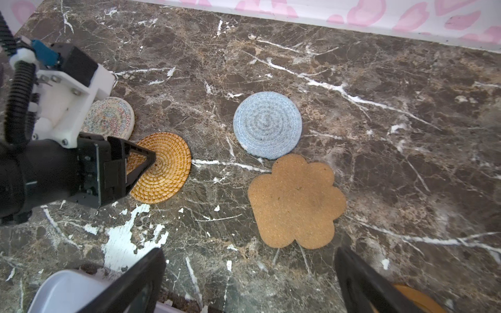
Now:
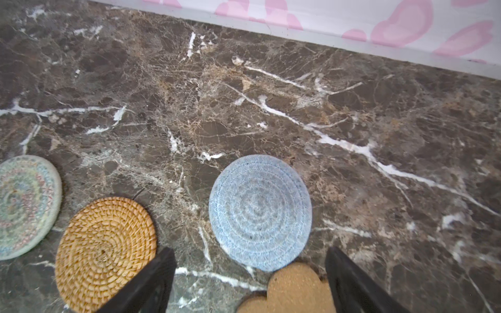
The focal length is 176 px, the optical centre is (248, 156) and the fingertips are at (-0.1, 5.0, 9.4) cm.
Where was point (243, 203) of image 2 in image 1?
[256, 120]
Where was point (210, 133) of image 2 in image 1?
[233, 81]
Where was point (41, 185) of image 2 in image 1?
[121, 114]
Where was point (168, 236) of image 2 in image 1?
[205, 142]
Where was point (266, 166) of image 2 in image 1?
[271, 98]
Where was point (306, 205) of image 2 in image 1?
[298, 119]
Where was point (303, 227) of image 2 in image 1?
[296, 132]
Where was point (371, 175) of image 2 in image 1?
[343, 102]
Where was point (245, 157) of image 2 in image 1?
[257, 93]
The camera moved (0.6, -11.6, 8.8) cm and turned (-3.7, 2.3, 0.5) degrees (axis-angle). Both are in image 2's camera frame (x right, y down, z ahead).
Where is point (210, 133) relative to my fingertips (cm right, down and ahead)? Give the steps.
Same point in image 1: (233, 81)
Lens distortion: small, but non-square pixels can throw off triangulation
Depth by eye ~ 21.1 cm
Right of the camera ~ -4.6 cm
Down from the camera ~ -2.5 cm
From the fingertips = (right, down, depth) - fingertips = (-4.6, -2.5, 21.1) - (-0.1, 5.0, 9.4) = (-4.5, -7.5, 11.7) cm
Between the fingers? no
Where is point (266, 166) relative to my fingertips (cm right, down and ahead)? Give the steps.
Same point in image 1: (271, 98)
Lens distortion: small, but non-square pixels can throw off triangulation
Depth by eye ~ 19.2 cm
Right of the camera = (x - centre x) * depth / focal length = (266 - 248) * 19.2 / 176 = 2.0 cm
Down from the camera = (y - centre y) * depth / focal length = (166 - 156) * 19.2 / 176 = 1.1 cm
From the fingertips = (right, down, depth) - fingertips = (2.0, 1.1, 19.2) - (-0.1, 5.0, 9.4) = (2.1, -3.9, 9.8) cm
Between the fingers? no
